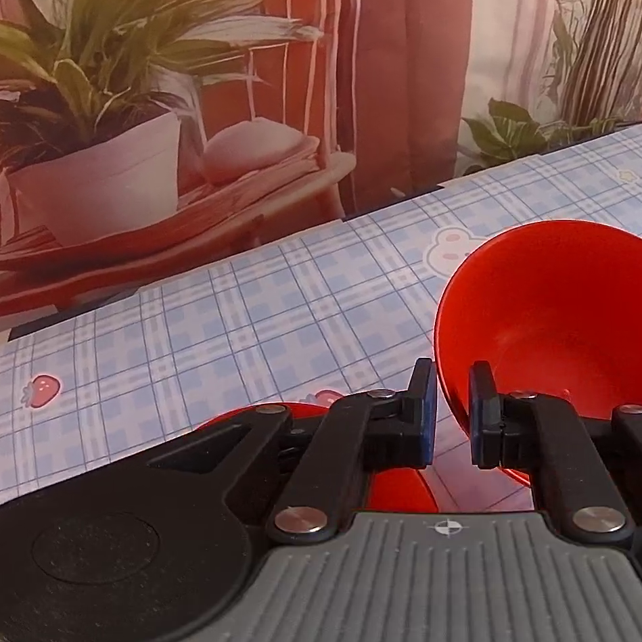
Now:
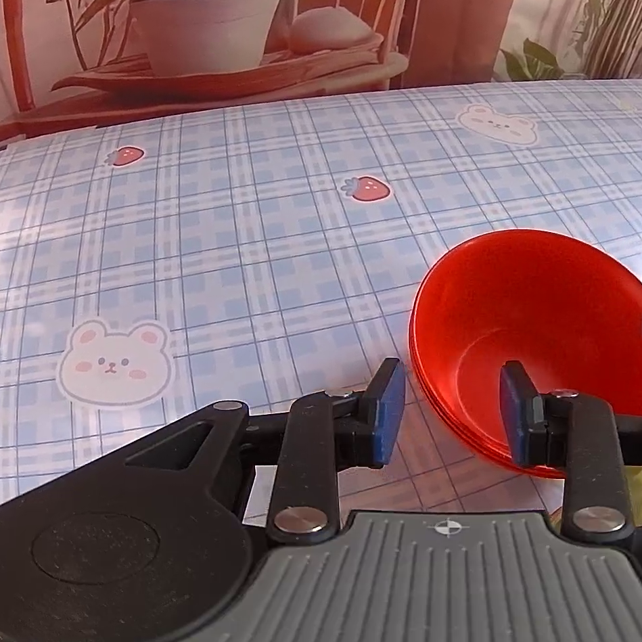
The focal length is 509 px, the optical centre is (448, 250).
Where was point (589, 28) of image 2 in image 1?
[561, 69]
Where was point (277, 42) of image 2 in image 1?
[191, 178]
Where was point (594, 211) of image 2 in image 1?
hidden
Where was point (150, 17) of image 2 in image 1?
[35, 186]
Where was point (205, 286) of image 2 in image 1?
hidden
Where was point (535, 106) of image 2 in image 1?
[519, 212]
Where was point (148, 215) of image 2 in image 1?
hidden
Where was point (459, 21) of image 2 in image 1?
[407, 99]
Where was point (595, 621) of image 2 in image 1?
on the gripper
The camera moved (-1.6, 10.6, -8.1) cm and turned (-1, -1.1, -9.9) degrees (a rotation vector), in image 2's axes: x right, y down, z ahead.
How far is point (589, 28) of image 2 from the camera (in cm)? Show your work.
In image 1: (561, 69)
Lens distortion: too large to triangulate
Estimated depth ≈ 59.5 cm
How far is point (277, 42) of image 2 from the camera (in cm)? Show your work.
In image 1: (191, 178)
Lens distortion: too large to triangulate
Estimated depth ≈ 44.4 cm
